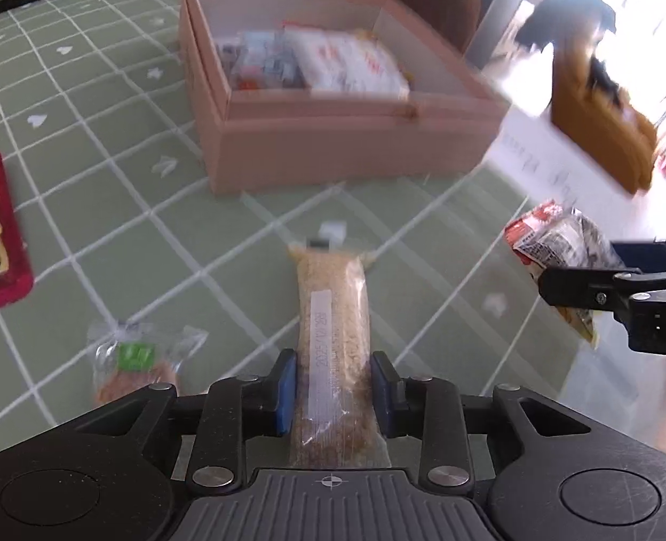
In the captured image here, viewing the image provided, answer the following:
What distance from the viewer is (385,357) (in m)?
0.14

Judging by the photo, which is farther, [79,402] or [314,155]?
[314,155]

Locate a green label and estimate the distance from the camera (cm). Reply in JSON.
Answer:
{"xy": [137, 360], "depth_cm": 15.8}

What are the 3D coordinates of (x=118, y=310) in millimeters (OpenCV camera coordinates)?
(-100, 19, 168)

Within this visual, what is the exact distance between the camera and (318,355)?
0.15 metres

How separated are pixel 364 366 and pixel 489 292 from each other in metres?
0.13

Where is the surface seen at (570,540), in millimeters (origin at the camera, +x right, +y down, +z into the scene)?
(35, 40, 41)

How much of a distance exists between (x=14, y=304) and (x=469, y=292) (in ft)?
0.83

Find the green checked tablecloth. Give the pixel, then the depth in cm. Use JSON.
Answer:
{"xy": [116, 136], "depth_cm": 22.2}

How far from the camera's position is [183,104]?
0.833 feet

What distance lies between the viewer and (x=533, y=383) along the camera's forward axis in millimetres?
213

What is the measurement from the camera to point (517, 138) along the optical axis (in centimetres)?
36.5

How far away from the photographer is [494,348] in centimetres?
21.8

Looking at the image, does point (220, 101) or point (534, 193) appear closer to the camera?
point (220, 101)

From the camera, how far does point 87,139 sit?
21.4 cm

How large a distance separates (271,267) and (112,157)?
12.5 cm

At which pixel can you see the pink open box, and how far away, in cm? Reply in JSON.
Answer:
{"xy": [345, 147], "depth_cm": 22.3}

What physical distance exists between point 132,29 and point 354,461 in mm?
396

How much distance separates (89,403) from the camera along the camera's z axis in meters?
0.14

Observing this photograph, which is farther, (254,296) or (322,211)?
(322,211)
